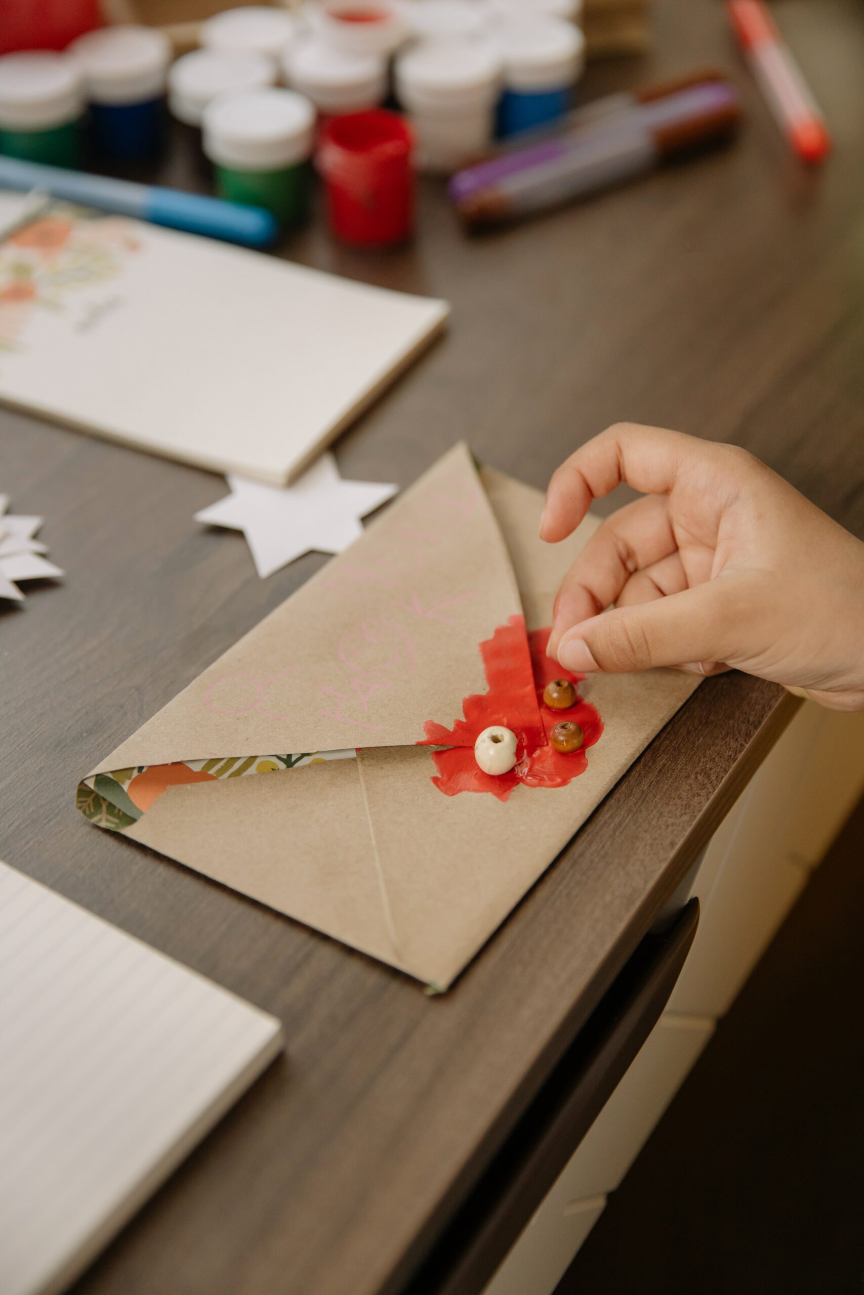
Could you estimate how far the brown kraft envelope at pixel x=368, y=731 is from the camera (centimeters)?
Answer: 37.1 centimeters
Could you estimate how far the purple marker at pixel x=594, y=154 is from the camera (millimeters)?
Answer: 551 millimeters
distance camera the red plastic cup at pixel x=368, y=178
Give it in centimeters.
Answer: 50.4 centimeters
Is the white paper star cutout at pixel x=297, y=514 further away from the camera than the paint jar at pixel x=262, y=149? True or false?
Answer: false
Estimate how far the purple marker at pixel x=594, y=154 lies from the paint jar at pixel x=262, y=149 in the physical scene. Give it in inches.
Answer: 5.0 inches
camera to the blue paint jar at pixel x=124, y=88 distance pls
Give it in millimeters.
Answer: 543 millimeters
